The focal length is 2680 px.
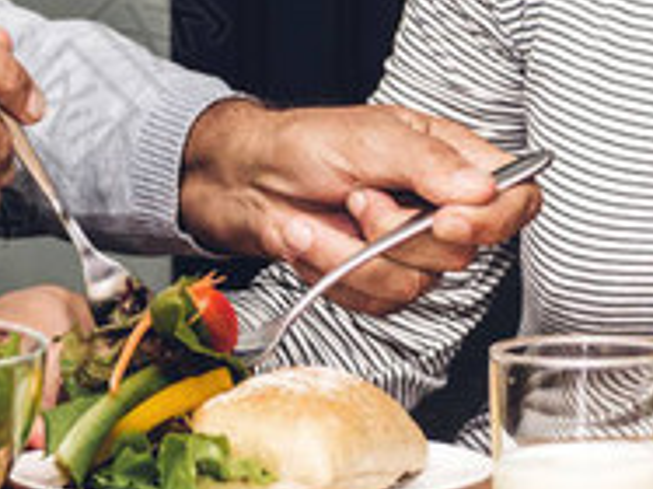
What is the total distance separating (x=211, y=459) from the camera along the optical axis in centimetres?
143

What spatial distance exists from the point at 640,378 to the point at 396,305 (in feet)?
1.64

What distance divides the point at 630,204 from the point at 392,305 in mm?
345

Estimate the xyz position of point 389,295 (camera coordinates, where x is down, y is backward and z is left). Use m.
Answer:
(0.03, -1.75, -0.04)

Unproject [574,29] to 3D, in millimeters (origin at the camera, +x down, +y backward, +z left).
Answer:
(-166, -2106, -191)

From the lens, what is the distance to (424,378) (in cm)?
219

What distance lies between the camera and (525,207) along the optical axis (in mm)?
1683

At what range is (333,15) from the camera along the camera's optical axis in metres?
2.84

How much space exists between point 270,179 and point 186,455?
1.37ft

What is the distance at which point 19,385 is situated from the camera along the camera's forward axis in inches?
49.5

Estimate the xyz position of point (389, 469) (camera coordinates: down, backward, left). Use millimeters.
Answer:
(121, -1466, -33)

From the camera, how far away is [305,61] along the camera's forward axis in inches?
112

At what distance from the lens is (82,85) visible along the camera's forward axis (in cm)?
202

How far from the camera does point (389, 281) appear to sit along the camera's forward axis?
1.74 metres

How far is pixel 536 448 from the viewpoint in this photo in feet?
4.18
